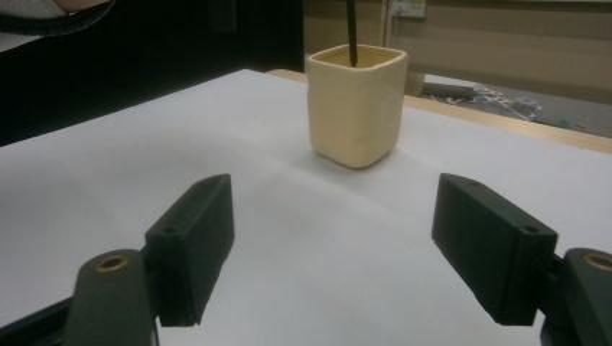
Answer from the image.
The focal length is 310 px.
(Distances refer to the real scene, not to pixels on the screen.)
Prompt: Report the point-to-point distance between the spot at pixel (331,163) and the spot at pixel (312,98). Tell me briefly.
Response: Around 7.5 centimetres, point to point.

Prompt: depth from camera for the spot at pixel (371,49)
Tell me briefly.
Response: Estimated at 34.2 centimetres.

Prompt: Check if the spot at pixel (312,98) is closer to camera than the spot at pixel (175,312). Write 1 for yes and 0 for no.
Response: 0

Prompt: Can you tell if the spot at pixel (159,251) is closer to the camera than the spot at pixel (361,149)? Write 1 for yes and 0 for no.
Response: 1

Prompt: Find the distance between the spot at pixel (331,163) and the camera. Tell me briefly.
Response: It's 35.3 centimetres away.

